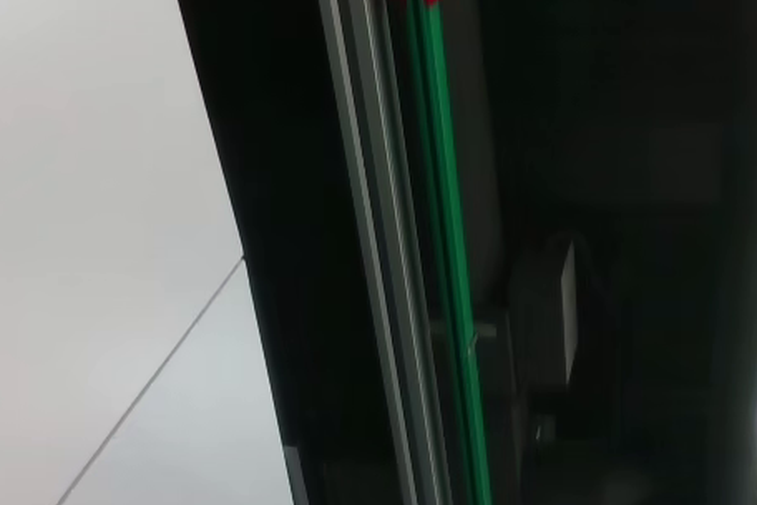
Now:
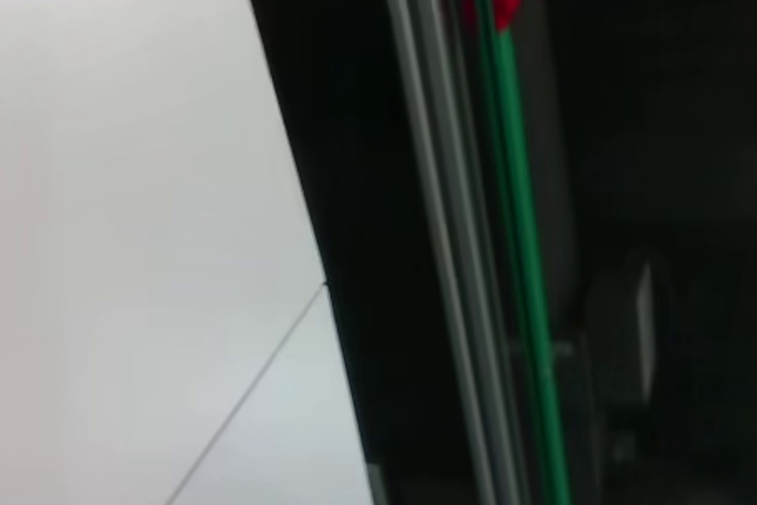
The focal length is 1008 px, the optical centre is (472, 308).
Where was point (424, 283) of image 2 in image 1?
[346, 261]
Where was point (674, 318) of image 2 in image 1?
[597, 301]
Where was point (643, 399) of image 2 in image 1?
[564, 381]
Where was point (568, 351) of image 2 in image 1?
[491, 332]
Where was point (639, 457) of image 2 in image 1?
[559, 439]
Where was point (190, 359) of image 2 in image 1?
[95, 334]
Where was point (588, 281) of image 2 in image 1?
[512, 263]
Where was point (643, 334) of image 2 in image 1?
[565, 317]
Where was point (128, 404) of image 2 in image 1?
[26, 381]
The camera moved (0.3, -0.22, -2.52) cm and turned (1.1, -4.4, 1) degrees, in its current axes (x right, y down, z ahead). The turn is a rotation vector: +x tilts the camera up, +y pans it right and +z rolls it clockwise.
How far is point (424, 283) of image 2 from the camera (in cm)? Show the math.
Same point in image 1: (346, 261)
Lens distortion: small
Corrected for the turn = (346, 261) rotated by (-1.1, 4.4, -1) degrees = (423, 282)
Parallax in x = 423 - 424 = -1 px, too small to triangulate
Estimated depth ≈ 215.9 cm
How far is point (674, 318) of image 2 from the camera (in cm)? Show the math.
Same point in image 1: (597, 301)
Lens distortion: small
Corrected for the turn = (597, 301) rotated by (-1.1, 4.4, -1) degrees = (677, 318)
Parallax in x = 677 - 674 = 3 px, too small to triangulate
Estimated depth ≈ 251.6 cm
